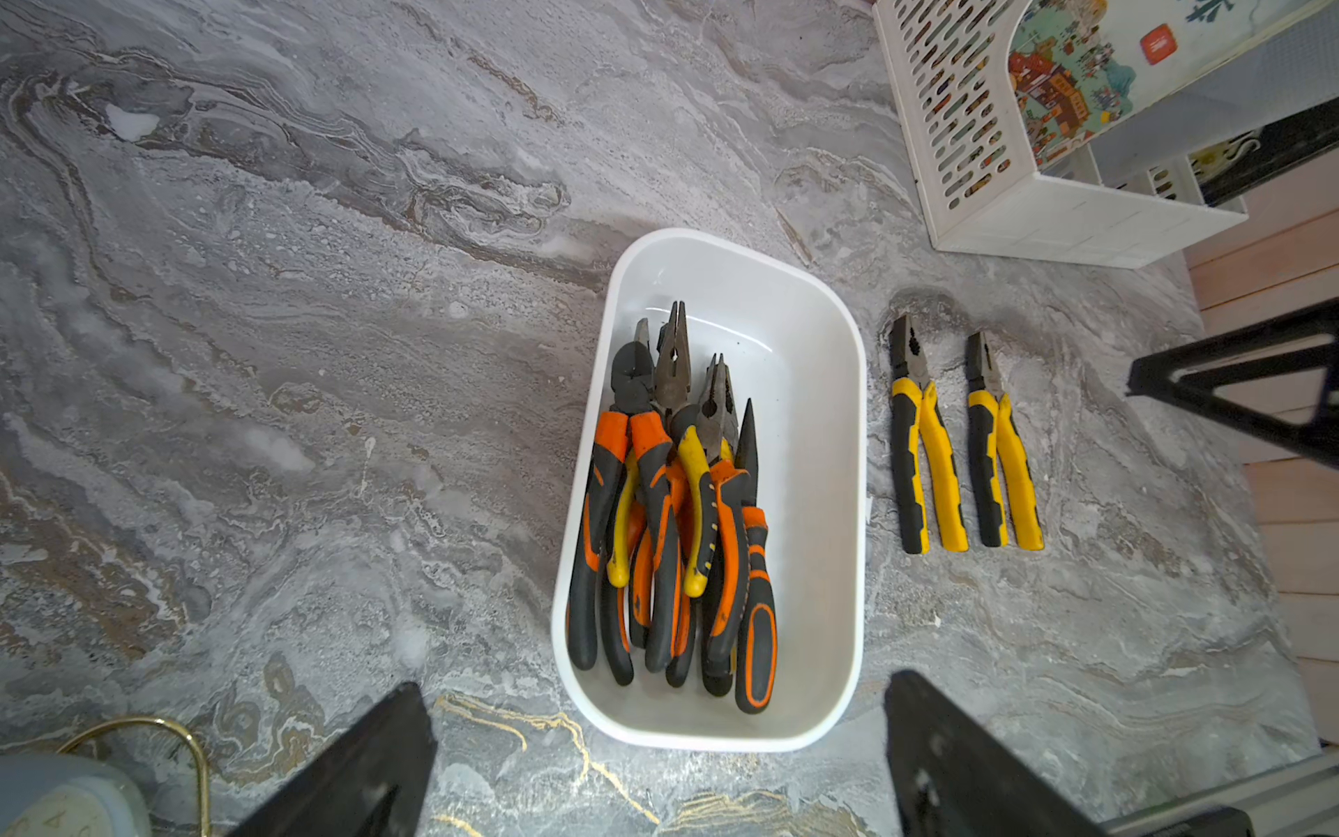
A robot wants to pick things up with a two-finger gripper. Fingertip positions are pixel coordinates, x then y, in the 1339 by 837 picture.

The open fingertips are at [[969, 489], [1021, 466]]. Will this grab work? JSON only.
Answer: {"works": true}

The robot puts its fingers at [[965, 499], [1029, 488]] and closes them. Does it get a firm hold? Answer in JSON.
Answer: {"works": true}

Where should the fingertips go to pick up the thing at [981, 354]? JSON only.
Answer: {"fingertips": [[948, 409], [1020, 424]]}

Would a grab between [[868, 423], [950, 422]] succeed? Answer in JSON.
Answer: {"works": true}

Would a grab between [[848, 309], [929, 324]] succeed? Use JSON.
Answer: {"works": false, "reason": "slips"}

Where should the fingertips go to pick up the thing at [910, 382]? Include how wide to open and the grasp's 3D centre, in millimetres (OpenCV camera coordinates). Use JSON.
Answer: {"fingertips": [[871, 448], [954, 439]], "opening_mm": 86, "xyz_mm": [199, 11, 363]}

